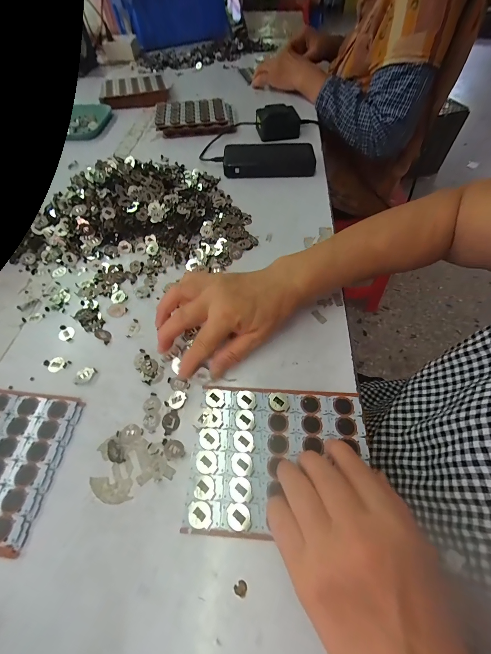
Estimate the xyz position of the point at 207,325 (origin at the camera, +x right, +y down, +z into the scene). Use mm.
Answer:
(-35, -2, 253)

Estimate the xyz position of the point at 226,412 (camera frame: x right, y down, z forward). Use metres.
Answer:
(-0.018, 0.080, 0.255)

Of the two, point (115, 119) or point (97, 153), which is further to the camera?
point (115, 119)

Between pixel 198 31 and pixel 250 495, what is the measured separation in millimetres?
1151

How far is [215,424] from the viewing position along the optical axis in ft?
0.810

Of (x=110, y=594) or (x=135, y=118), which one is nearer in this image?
(x=110, y=594)

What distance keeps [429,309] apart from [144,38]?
1425mm

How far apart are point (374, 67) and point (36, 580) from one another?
829 millimetres

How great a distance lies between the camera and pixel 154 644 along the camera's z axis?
0.178 meters

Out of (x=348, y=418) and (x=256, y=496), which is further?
(x=348, y=418)

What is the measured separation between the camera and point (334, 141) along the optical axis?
2.020ft

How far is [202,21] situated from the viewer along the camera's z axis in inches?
30.46

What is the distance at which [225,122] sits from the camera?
20.98 inches

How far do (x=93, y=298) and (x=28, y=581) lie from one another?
0.259 metres

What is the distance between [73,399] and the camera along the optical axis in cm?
26.4

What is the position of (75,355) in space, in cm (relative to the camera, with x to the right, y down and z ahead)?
(-18.2, 3.1, 29.4)

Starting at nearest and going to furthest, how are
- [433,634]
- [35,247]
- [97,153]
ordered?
[433,634] → [35,247] → [97,153]

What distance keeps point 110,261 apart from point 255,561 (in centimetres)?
36.3

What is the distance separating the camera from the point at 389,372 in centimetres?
107.8

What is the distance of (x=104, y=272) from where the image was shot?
34.8 centimetres

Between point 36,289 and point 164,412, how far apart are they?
241mm

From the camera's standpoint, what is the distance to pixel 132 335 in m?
0.305

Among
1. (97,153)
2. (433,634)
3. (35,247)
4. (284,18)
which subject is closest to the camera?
(433,634)
